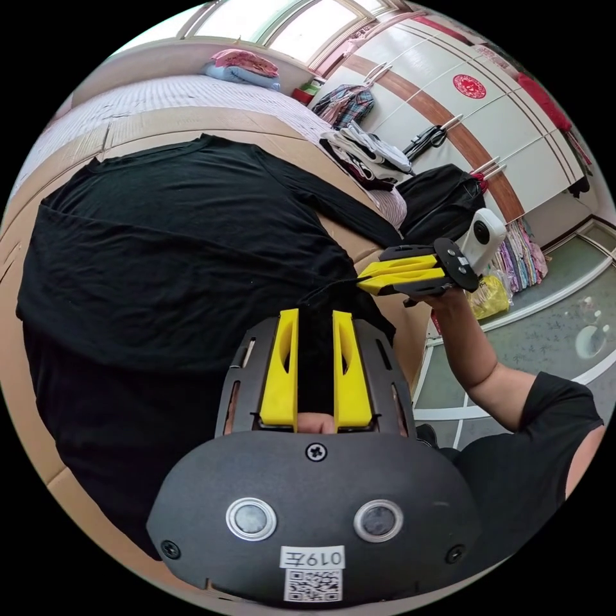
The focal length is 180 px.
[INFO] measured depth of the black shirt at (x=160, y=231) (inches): 7.1
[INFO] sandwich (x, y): Not found
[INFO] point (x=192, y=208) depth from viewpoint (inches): 8.5
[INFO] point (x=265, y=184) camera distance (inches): 12.5
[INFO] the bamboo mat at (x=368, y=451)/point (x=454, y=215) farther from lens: No bamboo mat in view
